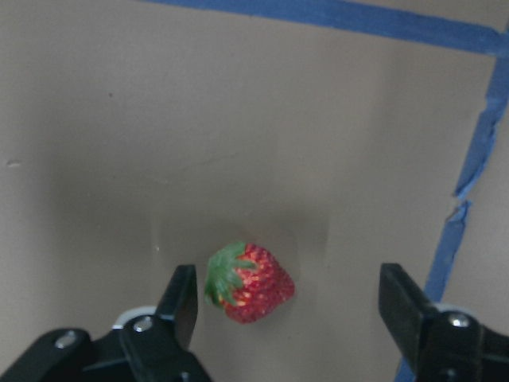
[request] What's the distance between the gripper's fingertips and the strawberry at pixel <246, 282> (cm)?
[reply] 2.4 cm
